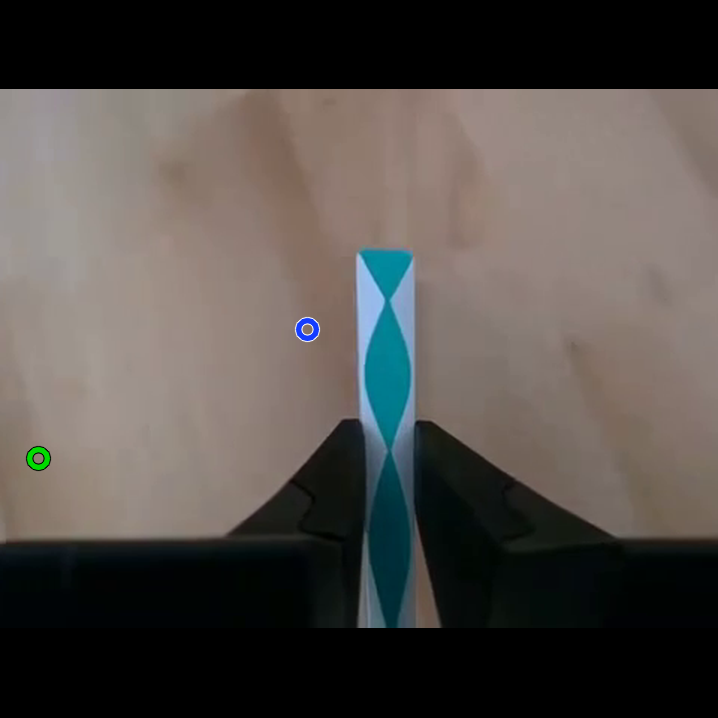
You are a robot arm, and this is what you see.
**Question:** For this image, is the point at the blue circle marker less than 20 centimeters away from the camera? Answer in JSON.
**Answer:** {"result": true}

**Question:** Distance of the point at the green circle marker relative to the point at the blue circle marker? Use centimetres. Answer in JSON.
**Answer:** {"result_cm": 10.4}

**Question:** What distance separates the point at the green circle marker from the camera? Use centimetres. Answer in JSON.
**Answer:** {"result_cm": 15.9}

